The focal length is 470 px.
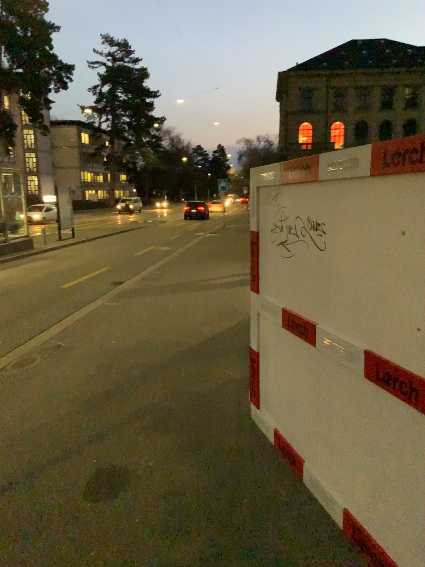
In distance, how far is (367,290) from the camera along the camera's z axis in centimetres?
235

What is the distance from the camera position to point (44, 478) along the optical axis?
3.25 metres

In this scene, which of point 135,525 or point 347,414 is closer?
point 347,414

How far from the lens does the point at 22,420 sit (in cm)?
407

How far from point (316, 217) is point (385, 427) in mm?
1224

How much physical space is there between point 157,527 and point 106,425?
1.37m

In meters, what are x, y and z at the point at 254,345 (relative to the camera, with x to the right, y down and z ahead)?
(0.37, 0.58, 4.00)

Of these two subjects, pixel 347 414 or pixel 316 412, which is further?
pixel 316 412

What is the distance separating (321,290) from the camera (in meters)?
2.81

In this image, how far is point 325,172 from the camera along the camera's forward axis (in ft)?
8.65

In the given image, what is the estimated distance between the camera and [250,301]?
3.97 meters

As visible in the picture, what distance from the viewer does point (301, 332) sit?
3.10 m

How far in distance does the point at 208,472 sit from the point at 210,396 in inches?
49.8

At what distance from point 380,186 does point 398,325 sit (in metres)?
0.65

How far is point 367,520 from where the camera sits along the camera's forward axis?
2.46 meters

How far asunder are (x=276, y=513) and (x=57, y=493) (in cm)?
142

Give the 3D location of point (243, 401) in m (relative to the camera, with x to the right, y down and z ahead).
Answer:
(0.30, 1.17, 4.43)

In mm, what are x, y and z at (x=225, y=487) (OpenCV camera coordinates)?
(94, 1394, 3121)

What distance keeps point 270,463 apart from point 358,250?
1.81 metres

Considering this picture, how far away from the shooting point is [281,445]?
11.4 ft
